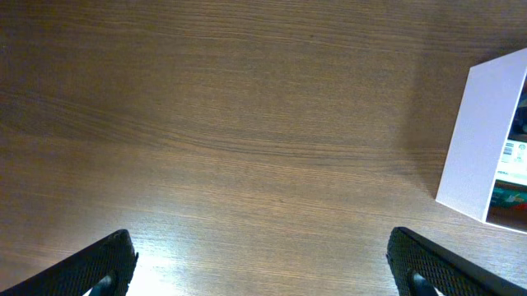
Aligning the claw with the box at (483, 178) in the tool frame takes 24.3 centimeters right and 8.6 centimeters down.
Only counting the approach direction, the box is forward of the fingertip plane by 17.9 centimeters.
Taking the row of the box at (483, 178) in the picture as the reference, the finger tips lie below it.
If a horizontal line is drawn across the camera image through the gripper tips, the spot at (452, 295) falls below it.
